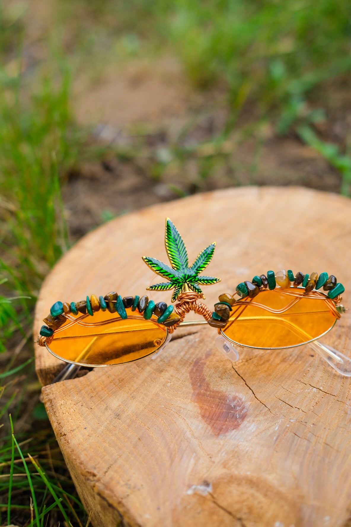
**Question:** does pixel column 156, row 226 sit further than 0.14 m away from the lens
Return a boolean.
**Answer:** True

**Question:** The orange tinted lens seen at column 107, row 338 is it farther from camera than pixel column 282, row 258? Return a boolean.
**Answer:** False

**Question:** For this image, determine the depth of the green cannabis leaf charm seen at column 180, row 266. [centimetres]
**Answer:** 26.5 cm

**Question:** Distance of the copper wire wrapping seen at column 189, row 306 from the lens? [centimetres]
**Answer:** 25.8 cm

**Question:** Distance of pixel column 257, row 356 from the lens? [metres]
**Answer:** 0.268 m

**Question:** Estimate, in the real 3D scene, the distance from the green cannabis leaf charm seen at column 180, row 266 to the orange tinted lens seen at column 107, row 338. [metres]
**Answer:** 0.047 m

